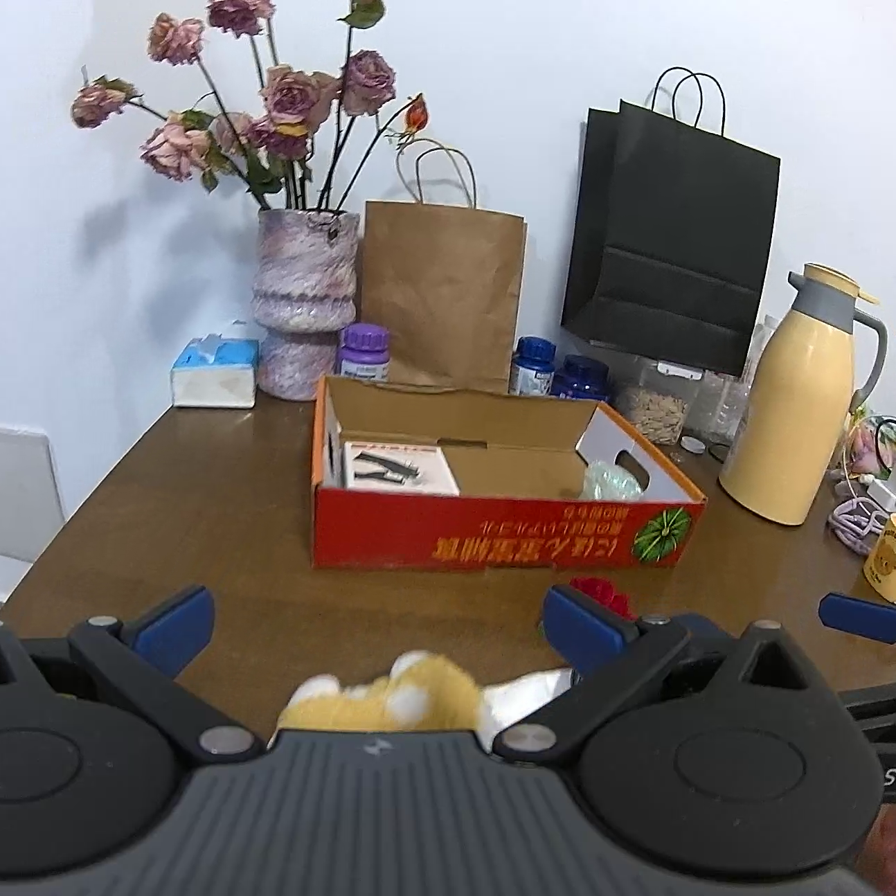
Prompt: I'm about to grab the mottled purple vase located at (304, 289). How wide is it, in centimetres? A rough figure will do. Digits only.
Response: 12

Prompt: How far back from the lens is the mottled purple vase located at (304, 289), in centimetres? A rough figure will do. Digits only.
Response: 57

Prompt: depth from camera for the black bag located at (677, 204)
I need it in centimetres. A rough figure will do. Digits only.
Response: 52

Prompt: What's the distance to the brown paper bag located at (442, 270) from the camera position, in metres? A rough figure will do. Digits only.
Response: 0.61

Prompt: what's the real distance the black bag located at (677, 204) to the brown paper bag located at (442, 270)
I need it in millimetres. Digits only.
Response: 325

